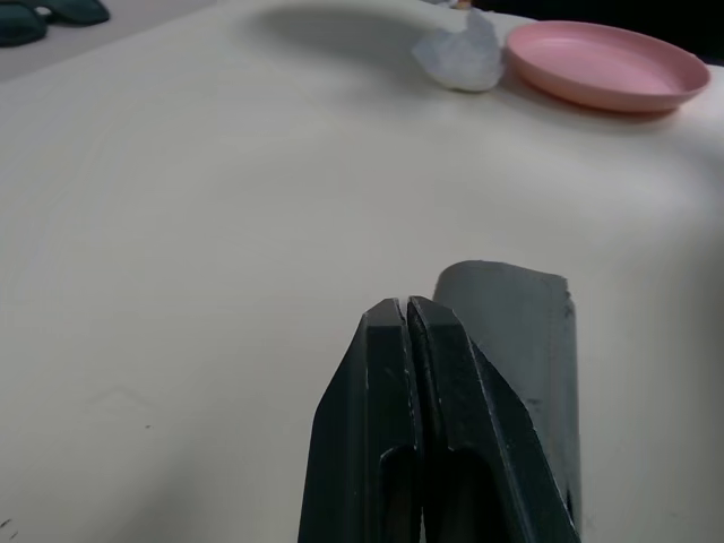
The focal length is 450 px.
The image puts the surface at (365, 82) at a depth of 15 in.
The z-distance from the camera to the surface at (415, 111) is 14 in.
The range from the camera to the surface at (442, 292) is 6 in.
